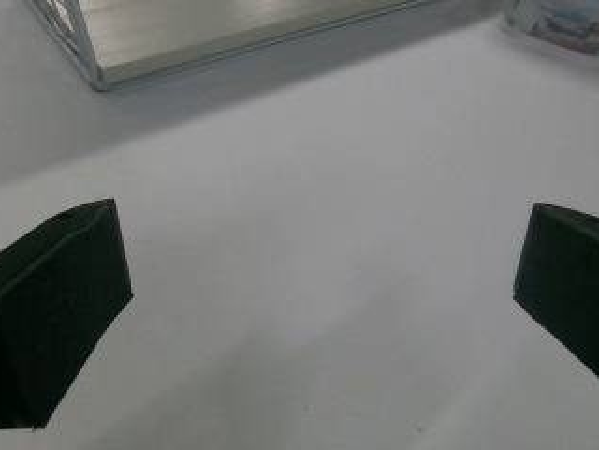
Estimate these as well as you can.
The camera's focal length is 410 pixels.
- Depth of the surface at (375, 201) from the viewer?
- 0.189 metres
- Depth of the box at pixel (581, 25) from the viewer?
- 0.288 metres
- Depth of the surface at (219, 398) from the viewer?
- 0.128 metres
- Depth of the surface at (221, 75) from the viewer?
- 0.242 metres
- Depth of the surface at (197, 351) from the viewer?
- 0.137 metres
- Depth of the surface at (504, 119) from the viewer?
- 0.243 metres
